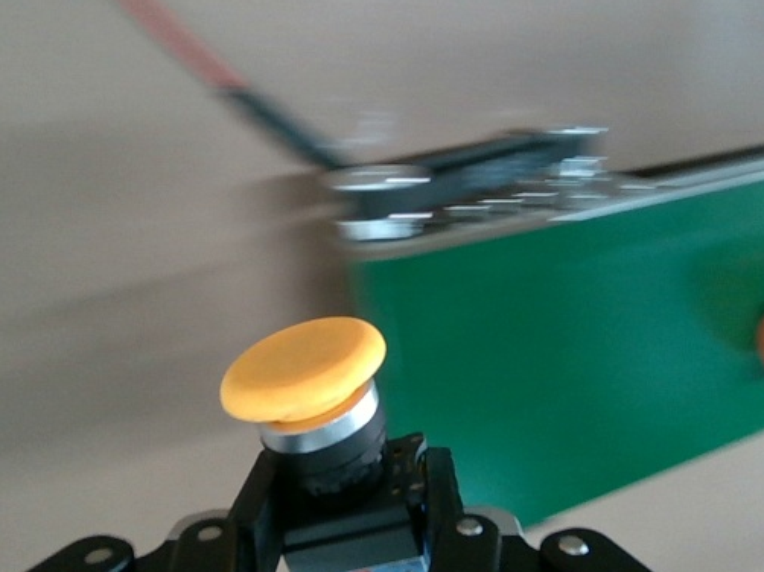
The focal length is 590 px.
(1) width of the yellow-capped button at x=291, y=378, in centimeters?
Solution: 3.5
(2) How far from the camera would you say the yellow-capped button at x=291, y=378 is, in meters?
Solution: 0.125
